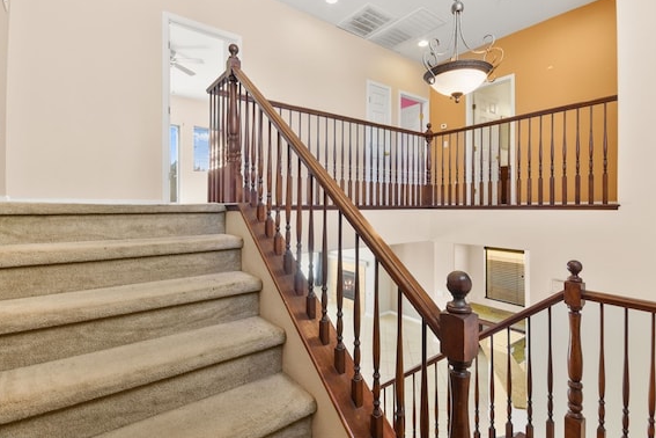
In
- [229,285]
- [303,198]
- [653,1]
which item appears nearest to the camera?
[229,285]

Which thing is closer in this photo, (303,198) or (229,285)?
(229,285)

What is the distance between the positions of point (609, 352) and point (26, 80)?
580 cm

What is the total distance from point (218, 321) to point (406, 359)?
4811mm

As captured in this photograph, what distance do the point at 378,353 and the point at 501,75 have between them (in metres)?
5.84

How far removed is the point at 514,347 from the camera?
6.38 metres

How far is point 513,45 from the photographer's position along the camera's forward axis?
5.35 metres

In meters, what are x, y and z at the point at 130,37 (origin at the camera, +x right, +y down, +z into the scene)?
(-2.07, -1.91, 3.60)

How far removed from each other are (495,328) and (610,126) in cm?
383

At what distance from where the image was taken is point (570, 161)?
468cm

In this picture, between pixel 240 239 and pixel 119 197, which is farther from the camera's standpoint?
pixel 119 197

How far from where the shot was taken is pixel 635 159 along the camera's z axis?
8.95 feet

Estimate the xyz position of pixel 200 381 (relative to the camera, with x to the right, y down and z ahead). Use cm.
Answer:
(-50, 65, 138)

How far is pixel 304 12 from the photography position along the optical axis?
4.94 meters

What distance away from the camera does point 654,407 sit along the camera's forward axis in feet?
5.21

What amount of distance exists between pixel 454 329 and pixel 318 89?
4.93m

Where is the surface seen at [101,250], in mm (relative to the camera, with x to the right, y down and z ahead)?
(-1032, 144, 1593)

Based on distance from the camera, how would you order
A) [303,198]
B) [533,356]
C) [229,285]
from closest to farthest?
[229,285], [533,356], [303,198]

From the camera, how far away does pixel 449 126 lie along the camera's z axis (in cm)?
638

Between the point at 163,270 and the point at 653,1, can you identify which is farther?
the point at 653,1

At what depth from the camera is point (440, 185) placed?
4975 millimetres

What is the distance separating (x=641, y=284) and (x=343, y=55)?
16.1 feet

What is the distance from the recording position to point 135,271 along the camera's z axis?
169 centimetres
